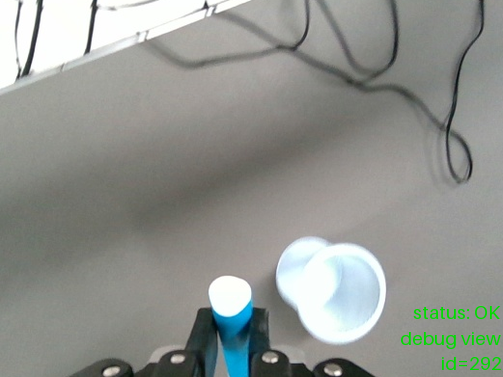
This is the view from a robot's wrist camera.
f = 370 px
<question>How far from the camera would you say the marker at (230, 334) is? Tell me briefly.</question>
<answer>15.0 centimeters.</answer>
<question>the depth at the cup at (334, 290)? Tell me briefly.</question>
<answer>It's roughly 43.2 centimeters from the lens.</answer>
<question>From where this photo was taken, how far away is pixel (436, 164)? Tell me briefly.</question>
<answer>49.1 centimeters from the camera.</answer>
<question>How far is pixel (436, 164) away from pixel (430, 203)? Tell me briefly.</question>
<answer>I get 5.2 centimeters.</answer>
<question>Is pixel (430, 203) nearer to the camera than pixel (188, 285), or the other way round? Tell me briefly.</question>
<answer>The closer one is pixel (188, 285).</answer>
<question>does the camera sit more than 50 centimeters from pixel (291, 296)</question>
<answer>no</answer>
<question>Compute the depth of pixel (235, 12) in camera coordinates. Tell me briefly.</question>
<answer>44.7 centimeters, roughly.</answer>
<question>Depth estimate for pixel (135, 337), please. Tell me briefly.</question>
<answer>39.8 centimeters, roughly.</answer>
